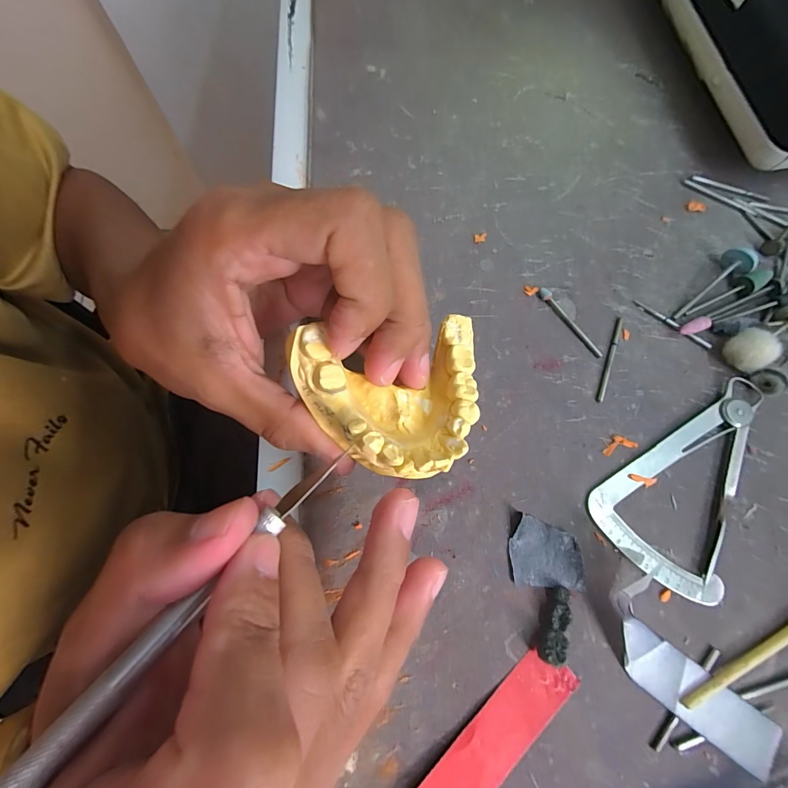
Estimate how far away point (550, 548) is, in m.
0.152
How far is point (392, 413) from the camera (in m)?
0.114
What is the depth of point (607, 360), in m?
0.174
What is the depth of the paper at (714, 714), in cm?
13.9
